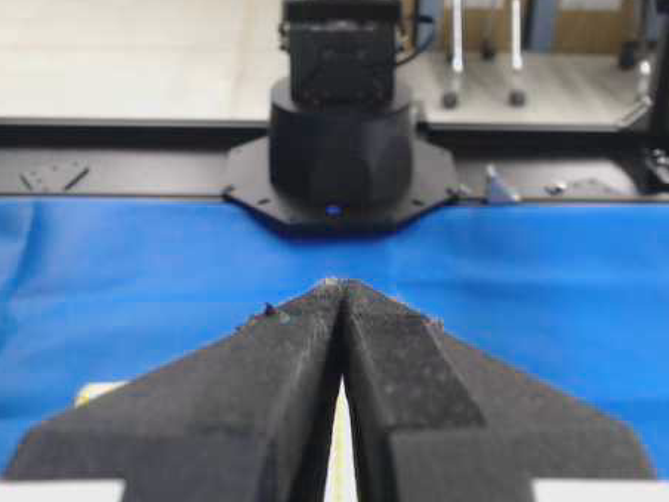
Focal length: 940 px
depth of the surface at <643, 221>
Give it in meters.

0.78 m

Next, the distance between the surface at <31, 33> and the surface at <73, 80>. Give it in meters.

0.64 m

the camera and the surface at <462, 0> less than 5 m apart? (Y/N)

Y

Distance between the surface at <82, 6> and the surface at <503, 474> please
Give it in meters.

4.56 m

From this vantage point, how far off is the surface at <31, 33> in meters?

3.99 m

